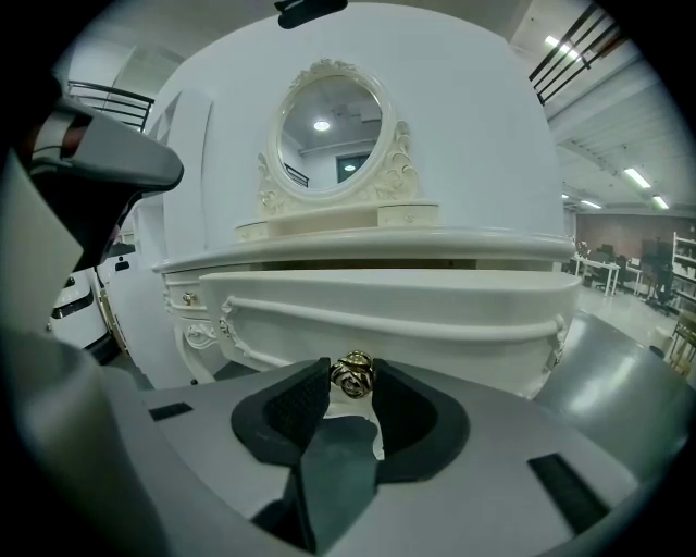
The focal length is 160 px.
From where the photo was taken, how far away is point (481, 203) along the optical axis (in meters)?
0.45

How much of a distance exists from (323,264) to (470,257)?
15.6 centimetres

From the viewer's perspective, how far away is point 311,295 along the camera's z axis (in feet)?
0.37

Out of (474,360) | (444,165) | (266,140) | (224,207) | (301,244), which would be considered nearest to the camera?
(474,360)

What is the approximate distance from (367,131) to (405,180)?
0.26 m

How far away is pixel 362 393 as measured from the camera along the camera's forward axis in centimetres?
9.6

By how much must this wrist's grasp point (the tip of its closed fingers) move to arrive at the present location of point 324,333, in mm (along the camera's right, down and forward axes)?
(-12, -15, 8)

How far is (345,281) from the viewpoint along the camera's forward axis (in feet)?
0.34

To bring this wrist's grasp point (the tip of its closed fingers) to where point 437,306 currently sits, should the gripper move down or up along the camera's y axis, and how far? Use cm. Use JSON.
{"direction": "up", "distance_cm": 3.8}

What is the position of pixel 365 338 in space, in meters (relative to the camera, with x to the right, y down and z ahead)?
(0.010, 0.039, 0.108)

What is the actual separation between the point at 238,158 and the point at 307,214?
0.59m

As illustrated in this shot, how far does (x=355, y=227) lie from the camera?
0.51m

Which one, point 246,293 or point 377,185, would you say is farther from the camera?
point 377,185

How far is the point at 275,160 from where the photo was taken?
1.821 feet

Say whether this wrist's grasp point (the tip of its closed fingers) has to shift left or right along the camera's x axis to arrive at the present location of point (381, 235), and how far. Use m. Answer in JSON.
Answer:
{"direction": "right", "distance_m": 0.035}

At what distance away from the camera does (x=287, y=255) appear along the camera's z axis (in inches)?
7.79

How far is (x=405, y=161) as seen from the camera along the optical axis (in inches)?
18.15

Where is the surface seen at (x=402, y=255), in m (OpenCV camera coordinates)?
(0.050, -0.025, 0.155)

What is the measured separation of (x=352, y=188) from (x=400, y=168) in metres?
0.17

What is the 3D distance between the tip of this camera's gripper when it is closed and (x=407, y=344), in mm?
45

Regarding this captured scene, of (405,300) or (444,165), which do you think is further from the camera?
(444,165)

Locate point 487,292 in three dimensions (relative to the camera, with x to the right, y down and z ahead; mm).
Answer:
(81, 7, 82)

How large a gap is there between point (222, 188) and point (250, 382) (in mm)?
1026

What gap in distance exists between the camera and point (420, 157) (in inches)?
18.15

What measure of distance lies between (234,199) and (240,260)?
2.339 ft

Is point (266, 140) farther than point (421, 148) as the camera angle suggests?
Yes

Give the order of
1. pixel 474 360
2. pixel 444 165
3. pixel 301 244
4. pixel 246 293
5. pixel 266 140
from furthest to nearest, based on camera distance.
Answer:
1. pixel 266 140
2. pixel 444 165
3. pixel 301 244
4. pixel 246 293
5. pixel 474 360
